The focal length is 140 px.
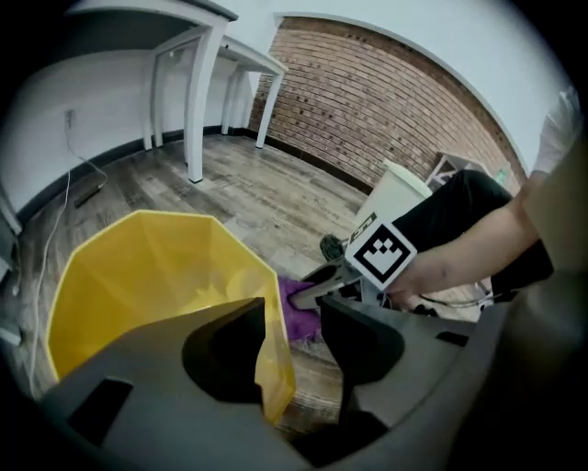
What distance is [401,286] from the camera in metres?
0.152

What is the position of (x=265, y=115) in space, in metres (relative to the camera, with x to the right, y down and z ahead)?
(-0.253, -1.032, 1.000)

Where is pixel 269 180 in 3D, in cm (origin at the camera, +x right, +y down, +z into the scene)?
(-14.9, -31.9, 82.4)

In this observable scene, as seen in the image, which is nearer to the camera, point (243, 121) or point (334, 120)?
point (334, 120)

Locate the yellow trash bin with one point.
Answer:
[137, 276]

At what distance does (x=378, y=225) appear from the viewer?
139 mm

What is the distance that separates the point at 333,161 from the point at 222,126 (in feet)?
4.047

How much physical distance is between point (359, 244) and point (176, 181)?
2.705 ft

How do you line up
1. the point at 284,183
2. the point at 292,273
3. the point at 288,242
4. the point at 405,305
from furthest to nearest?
the point at 284,183
the point at 288,242
the point at 292,273
the point at 405,305

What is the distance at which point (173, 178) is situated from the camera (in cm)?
56.4

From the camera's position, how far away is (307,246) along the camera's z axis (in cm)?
55.4

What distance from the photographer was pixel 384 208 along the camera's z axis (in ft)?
2.254

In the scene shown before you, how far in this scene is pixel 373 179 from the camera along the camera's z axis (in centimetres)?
118.4

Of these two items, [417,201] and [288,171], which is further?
[288,171]

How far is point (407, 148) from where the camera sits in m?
0.900

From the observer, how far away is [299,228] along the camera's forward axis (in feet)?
2.012

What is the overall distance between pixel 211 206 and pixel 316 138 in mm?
1175

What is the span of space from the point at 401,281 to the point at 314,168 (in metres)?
1.314
